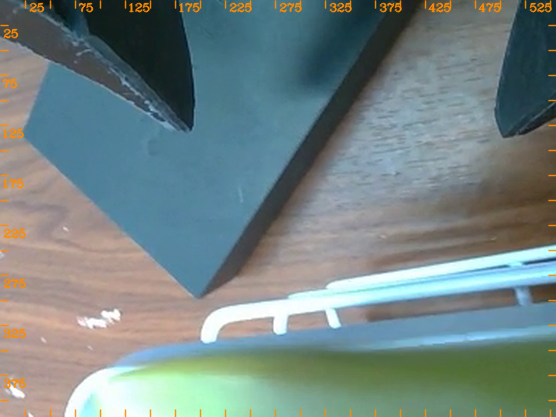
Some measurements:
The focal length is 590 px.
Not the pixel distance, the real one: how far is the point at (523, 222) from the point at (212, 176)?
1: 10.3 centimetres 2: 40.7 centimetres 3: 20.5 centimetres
1
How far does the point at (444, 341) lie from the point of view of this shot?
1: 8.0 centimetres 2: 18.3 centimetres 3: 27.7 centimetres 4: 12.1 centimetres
1
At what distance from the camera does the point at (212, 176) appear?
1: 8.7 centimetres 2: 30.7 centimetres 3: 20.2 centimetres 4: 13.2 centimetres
3
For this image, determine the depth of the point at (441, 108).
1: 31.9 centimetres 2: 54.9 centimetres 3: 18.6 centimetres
3
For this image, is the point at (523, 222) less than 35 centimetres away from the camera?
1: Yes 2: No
1
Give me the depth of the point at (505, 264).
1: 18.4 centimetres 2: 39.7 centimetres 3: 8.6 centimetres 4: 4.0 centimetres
1
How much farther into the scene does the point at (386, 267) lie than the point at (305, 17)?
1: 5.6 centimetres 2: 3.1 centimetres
2
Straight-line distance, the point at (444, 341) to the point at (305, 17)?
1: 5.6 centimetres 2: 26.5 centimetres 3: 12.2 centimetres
3
